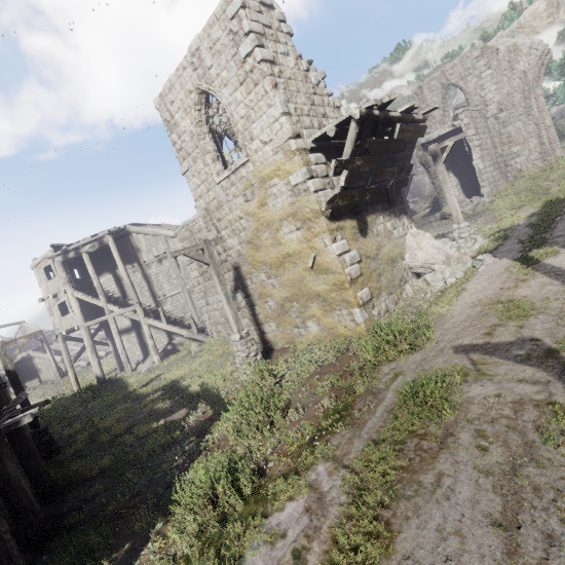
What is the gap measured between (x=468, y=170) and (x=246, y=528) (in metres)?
31.1

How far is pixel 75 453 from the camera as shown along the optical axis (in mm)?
12374

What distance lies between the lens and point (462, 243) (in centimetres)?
1393

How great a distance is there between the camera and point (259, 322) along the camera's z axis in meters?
13.7

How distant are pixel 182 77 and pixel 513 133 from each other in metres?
25.3

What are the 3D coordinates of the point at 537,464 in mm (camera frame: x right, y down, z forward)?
(3020, 2147, 3921)

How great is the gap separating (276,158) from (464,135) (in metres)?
7.93

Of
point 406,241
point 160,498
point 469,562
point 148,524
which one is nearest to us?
point 469,562

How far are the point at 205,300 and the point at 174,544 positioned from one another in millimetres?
13405

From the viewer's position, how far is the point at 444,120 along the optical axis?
1088 inches

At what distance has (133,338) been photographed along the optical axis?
2592 cm

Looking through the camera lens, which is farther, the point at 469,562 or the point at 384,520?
the point at 384,520

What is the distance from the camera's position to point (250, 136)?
35.3 ft

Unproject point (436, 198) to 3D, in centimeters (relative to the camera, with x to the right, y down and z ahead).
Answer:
(1546, -846, 3244)

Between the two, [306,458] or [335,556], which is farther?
[306,458]

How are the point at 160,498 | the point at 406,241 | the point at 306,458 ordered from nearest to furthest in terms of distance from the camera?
the point at 306,458
the point at 160,498
the point at 406,241

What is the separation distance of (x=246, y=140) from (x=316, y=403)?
8505mm

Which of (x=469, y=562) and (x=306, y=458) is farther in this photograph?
(x=306, y=458)

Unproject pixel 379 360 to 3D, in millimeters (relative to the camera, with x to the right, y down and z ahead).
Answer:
(2327, 1840, 7901)

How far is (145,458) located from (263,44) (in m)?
12.5

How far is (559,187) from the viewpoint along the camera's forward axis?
1627cm

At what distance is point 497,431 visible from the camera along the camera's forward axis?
4628 millimetres

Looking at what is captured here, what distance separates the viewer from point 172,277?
24.7m
